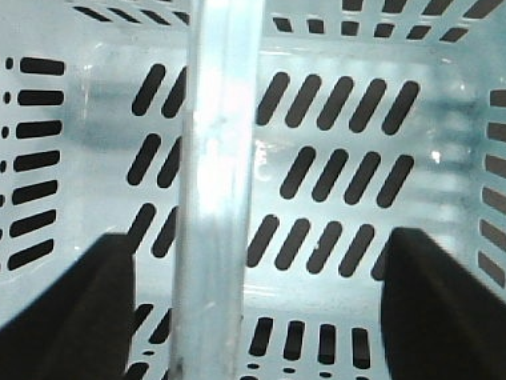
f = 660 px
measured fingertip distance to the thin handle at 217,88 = 3.5 centimeters
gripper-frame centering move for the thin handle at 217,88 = left by 0.8 centimeters, up by 3.3 centimeters
